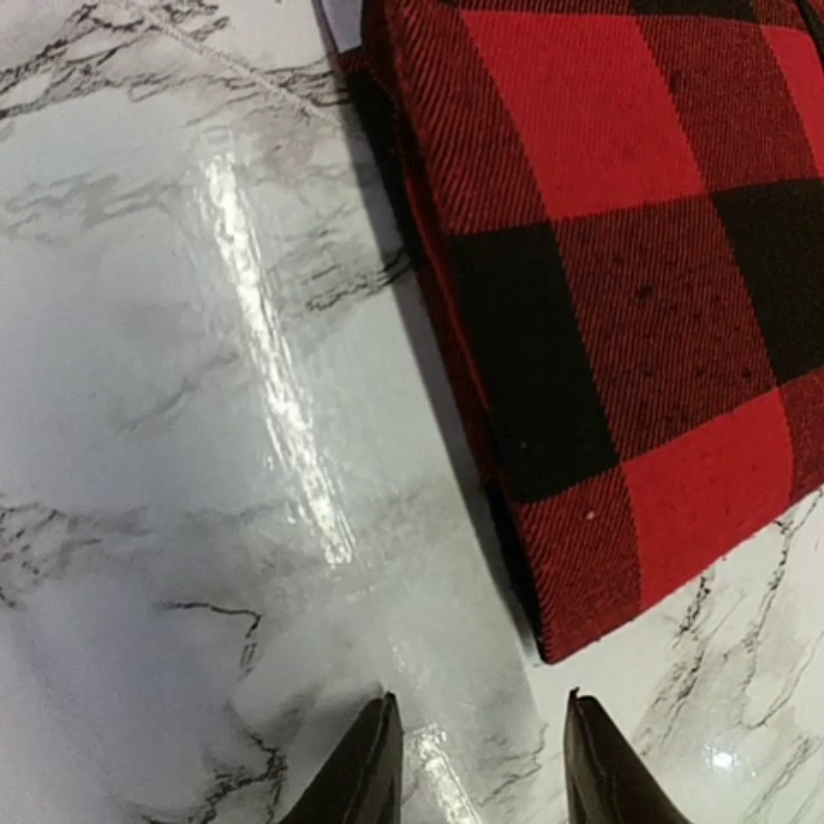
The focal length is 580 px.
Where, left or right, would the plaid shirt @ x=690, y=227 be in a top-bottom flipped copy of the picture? right
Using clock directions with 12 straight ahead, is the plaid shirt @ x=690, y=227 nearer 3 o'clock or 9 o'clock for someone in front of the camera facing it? 9 o'clock
